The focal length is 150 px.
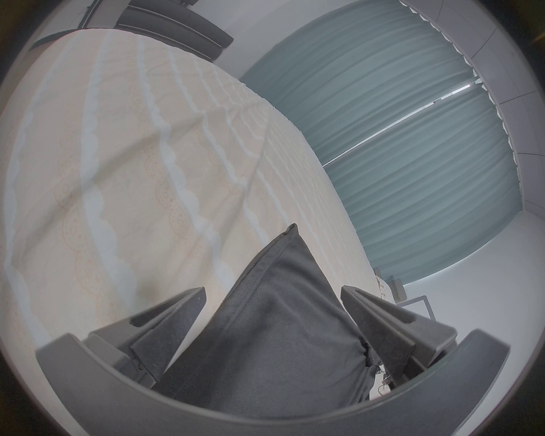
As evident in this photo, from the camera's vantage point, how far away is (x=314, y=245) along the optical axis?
30.4 centimetres

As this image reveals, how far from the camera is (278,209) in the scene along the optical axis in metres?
0.248

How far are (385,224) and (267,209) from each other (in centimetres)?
161.3

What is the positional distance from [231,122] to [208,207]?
208 mm

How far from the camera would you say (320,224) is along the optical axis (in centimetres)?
40.3

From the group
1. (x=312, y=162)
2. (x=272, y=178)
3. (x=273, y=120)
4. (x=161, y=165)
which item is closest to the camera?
(x=161, y=165)

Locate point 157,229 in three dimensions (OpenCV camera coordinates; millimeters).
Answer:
(-86, 8, 94)

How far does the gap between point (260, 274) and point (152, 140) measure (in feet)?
0.584

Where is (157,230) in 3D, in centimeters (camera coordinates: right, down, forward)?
(-8.6, 0.9, 9.3)

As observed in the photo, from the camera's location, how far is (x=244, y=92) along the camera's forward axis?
1.346 feet

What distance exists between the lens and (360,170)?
1.262 m

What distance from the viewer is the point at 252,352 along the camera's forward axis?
10.3 cm

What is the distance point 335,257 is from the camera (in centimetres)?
39.1

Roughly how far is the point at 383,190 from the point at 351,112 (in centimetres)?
82.8

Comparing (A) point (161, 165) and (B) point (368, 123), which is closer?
(A) point (161, 165)

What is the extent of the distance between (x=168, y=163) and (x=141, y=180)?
0.111 ft

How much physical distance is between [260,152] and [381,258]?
1833 millimetres

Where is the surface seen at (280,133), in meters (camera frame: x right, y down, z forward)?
(0.033, -0.321, 0.513)

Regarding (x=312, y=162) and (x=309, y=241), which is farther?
(x=312, y=162)

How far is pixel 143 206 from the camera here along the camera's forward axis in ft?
0.296

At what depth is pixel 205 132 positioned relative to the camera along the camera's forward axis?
0.177 metres

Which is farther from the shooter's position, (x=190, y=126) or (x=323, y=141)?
(x=323, y=141)

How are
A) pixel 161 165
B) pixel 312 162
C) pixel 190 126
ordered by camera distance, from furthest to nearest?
pixel 312 162
pixel 190 126
pixel 161 165
